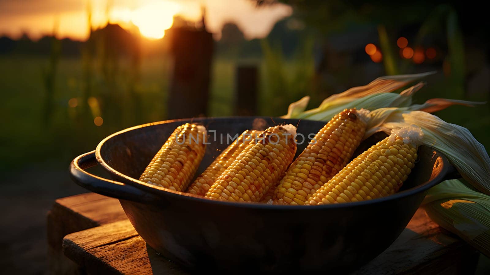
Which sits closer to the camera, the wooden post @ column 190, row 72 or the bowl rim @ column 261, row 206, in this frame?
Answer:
I'd say the bowl rim.
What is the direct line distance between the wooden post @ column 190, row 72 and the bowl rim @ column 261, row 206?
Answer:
It comes to 127.2 cm.
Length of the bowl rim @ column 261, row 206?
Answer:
Looks like 39.2 cm.
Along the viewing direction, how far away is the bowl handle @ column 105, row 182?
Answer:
That's 56.5 cm.
